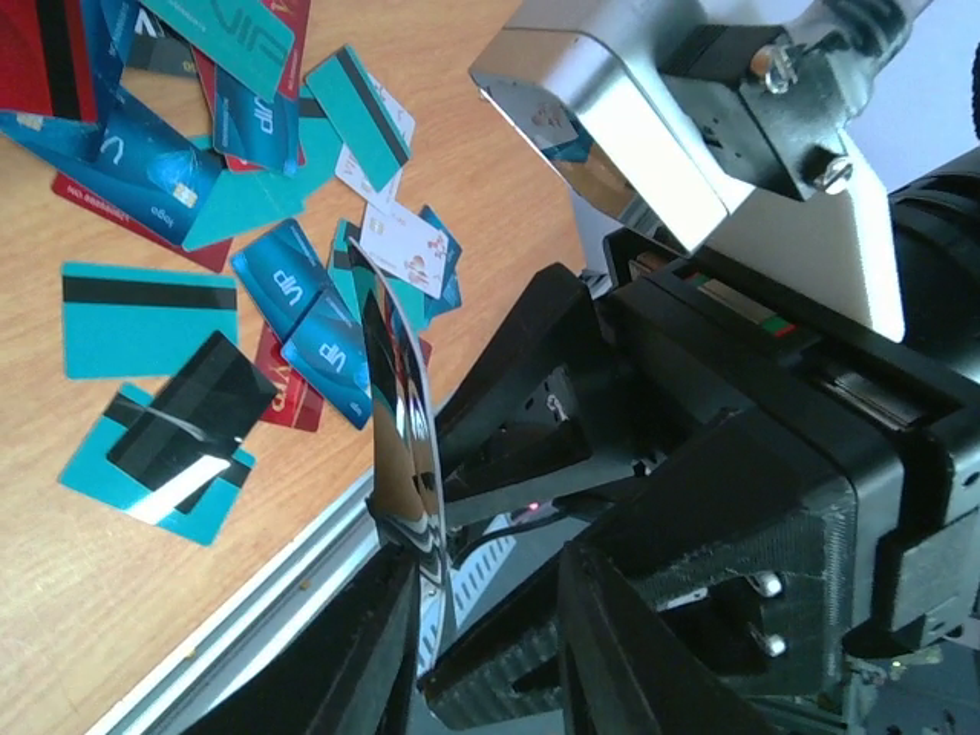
### Considering only the vertical axis of the image, is the white chip card at (x=403, y=244) down or up from the blue VIP card at (x=256, y=130)?
down

### Would you say the claw sits to the right of the blue VIP card at (x=256, y=130)? Yes or no?
yes

### Is your hand currently to the left of the white chip card at (x=403, y=244)? Yes or no?
no

### Does 90 cm of forward motion overshoot the white chip card at (x=403, y=244), in terms of where the gripper's fingertips end up? Yes or no?
yes

